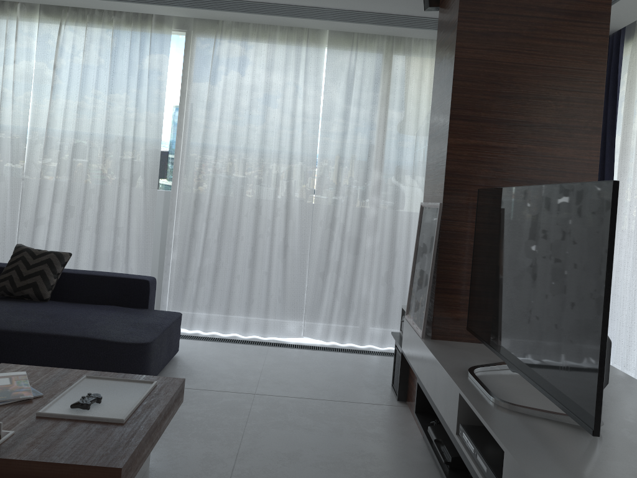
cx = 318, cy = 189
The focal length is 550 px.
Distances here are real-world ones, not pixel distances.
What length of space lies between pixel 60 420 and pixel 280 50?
3.37m

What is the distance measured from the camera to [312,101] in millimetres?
4523

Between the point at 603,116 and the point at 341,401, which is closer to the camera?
the point at 341,401

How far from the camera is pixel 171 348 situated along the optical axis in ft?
11.8

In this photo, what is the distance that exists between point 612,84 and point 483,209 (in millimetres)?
2026

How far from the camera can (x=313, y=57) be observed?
14.9 ft

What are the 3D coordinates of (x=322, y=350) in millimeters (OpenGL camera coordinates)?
(31, -1250, -4274)

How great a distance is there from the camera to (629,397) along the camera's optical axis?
2.15 m

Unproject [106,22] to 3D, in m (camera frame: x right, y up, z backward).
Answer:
(-1.77, 1.40, -4.58)

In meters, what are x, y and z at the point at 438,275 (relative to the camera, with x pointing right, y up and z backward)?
(0.62, -0.44, -2.82)

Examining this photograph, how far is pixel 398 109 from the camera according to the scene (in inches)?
178

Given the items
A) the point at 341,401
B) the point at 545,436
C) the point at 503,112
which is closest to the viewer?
the point at 545,436

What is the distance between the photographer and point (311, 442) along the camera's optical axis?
8.67ft

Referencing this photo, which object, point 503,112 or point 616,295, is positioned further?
point 616,295

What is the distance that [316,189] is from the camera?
14.8ft

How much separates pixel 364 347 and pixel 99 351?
7.14 ft

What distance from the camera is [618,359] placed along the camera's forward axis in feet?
12.3

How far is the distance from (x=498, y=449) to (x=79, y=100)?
403 centimetres

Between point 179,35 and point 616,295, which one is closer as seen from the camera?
point 616,295

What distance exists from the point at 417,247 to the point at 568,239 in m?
1.57

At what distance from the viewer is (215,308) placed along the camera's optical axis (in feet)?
14.7

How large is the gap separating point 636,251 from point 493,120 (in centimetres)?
160

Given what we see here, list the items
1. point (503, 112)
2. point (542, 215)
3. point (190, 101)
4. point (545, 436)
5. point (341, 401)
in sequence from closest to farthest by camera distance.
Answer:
1. point (545, 436)
2. point (542, 215)
3. point (503, 112)
4. point (341, 401)
5. point (190, 101)
